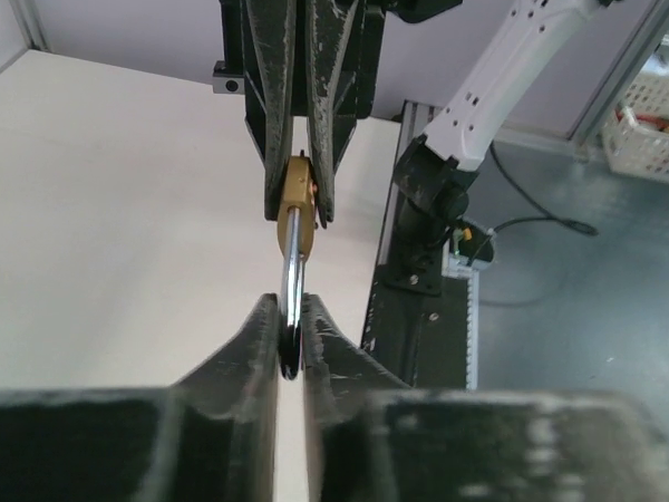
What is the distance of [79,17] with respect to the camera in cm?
83.4

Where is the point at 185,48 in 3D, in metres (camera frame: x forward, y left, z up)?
(0.848, 0.272, 0.369)

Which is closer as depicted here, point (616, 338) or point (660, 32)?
point (616, 338)

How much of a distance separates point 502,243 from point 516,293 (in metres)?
0.083

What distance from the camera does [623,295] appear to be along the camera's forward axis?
64.8cm

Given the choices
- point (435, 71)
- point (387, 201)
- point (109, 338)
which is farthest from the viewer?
point (435, 71)

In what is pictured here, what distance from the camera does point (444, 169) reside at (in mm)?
531

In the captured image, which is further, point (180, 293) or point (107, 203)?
point (107, 203)

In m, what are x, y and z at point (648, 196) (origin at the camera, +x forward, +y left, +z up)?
(0.779, -0.484, 0.084)

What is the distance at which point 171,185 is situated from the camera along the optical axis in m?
0.671

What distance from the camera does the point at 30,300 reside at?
0.529m

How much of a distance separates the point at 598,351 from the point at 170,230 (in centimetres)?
54.8

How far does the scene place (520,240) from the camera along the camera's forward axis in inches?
27.03

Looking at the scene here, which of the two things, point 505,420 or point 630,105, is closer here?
point 505,420

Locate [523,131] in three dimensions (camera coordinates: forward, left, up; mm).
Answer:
(848, -323, 206)

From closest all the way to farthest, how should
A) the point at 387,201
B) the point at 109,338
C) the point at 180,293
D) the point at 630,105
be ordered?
the point at 109,338 < the point at 180,293 < the point at 387,201 < the point at 630,105

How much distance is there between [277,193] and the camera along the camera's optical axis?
0.572 feet

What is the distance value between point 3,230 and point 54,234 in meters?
0.067

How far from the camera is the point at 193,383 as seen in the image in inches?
3.12

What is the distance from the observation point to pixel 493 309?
606 millimetres

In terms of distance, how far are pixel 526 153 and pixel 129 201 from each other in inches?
24.77

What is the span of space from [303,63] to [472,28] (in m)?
0.674

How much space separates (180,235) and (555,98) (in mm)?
645
